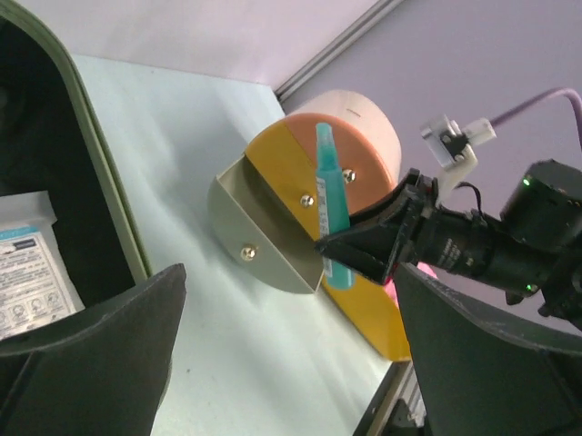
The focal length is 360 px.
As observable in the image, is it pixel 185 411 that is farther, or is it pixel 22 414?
pixel 185 411

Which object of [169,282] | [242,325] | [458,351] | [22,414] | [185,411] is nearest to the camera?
[22,414]

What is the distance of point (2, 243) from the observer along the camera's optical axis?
293 mm

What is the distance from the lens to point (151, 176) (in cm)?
49.7

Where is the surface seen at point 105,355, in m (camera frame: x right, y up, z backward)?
(-0.046, -0.033, -0.085)

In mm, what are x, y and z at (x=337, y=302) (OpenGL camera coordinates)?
(85, -158, -691)

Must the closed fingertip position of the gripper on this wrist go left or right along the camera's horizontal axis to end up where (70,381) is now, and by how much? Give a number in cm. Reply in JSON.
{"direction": "left", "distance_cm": 4.4}

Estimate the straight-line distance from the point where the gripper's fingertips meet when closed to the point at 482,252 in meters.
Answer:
0.229

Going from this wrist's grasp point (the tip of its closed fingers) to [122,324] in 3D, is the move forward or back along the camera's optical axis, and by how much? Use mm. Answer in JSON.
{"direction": "back", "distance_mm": 56}

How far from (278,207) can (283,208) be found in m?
0.010

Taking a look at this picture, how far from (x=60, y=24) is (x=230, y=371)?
48.7 cm

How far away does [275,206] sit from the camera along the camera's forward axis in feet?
1.833

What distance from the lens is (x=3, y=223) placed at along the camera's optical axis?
0.311 meters

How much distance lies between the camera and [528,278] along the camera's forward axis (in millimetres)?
303

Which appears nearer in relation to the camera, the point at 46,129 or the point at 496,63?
the point at 46,129

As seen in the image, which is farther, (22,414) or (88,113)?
(88,113)

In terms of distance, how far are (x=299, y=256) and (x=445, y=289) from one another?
46.2 cm

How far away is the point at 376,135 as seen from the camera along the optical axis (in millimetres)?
496

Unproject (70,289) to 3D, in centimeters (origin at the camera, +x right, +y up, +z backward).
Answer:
(-19.9, -6.1, -31.4)

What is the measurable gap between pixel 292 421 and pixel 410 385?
379 millimetres

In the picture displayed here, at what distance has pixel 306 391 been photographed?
21.74 inches

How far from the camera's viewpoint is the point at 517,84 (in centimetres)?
68.8

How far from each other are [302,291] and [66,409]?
450 mm

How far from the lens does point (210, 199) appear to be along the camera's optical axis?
18.75 inches

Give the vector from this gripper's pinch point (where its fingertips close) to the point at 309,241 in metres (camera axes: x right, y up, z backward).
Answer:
(0.028, -0.016, -0.439)

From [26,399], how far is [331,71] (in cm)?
90.8

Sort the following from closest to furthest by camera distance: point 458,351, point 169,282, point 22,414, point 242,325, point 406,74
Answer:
point 22,414 < point 458,351 < point 169,282 < point 242,325 < point 406,74
